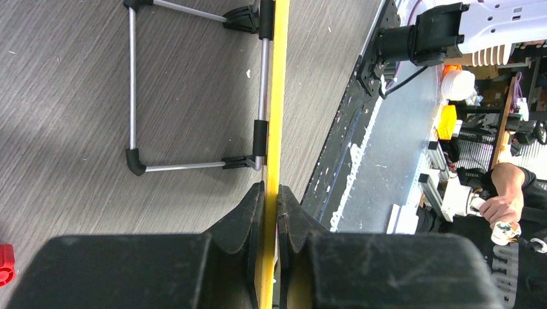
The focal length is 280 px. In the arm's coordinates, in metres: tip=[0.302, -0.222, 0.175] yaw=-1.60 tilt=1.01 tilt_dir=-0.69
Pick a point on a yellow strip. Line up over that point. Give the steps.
Yellow strip: at (272, 158)
Spot straight below the gripper: (151, 158)
Gap right in the picture ≈ -0.015 m, after correcting for the viewing angle (in raw pixels, the point is right of the landing spot)
Gap up in the picture ≈ 0.021 m
Picture right, in the arm's axes = (cos(yaw), sin(yaw)) = (cos(-1.60), sin(-1.60)) = (-0.029, -1.000)
Picture up, in the arm's axes = (-sin(yaw), cos(yaw)) = (1.000, -0.029)
Move = gap right × picture right + gap up × picture up = -0.015 × (-0.029, -1.000) + 0.021 × (1.000, -0.029) = (0.021, 0.014) m
Target = tip + move = (0.302, -0.222) + (0.021, 0.014) = (0.323, -0.208) m
Length of the move = √(0.021² + 0.014²) = 0.025 m
Lined up already (within 0.02 m)? 0.025 ≥ 0.02, so no
